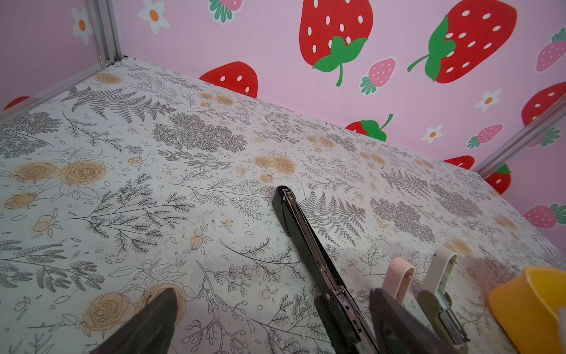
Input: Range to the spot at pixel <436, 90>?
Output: 21.9 inches
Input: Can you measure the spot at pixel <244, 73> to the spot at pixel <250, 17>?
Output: 4.4 inches
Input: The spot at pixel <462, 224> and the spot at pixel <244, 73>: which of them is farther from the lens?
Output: the spot at pixel <244, 73>
